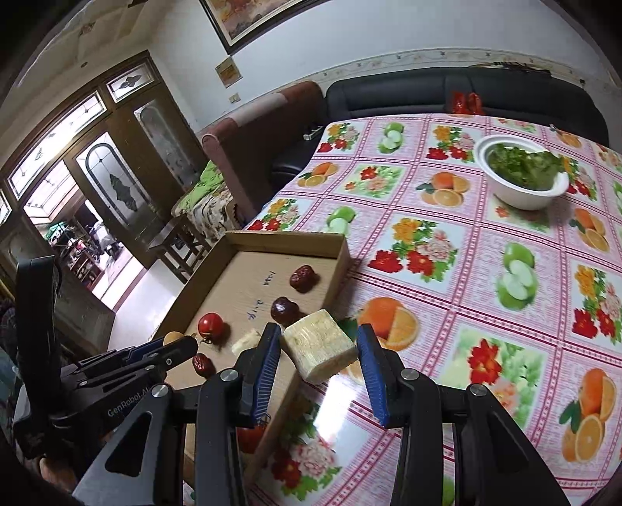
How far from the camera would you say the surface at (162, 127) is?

Around 221 centimetres.

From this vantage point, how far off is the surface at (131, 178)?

Around 210 centimetres.

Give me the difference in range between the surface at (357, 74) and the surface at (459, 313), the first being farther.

Around 107 centimetres.

